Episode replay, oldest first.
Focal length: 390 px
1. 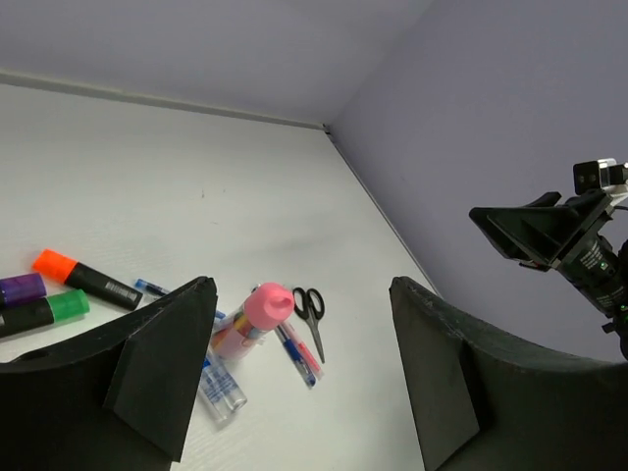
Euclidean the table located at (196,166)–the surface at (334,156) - 41.3 cm
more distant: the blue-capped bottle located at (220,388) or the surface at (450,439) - The blue-capped bottle located at (220,388)
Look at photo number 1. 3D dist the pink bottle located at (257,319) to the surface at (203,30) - 50.9 cm
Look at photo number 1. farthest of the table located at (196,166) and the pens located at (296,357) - The table
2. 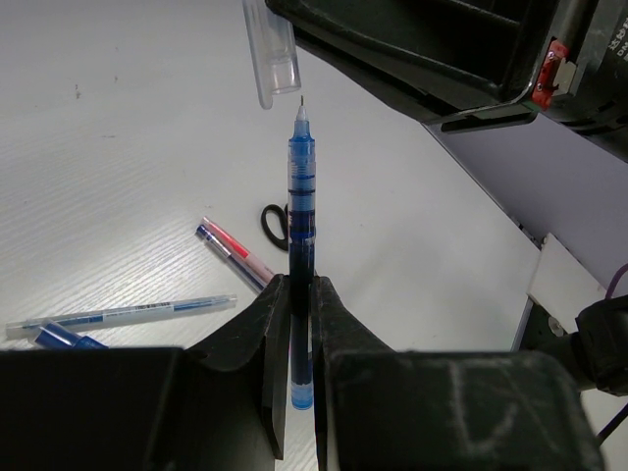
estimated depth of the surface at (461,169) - 64.4 cm
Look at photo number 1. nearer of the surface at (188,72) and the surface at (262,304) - The surface at (262,304)
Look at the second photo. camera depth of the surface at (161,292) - 29.8 cm
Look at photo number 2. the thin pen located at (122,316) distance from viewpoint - 27.3 cm
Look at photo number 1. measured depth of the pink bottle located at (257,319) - 37.4 cm
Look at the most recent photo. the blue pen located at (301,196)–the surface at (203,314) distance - 20.3 cm
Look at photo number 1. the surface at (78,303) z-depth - 36.9 cm
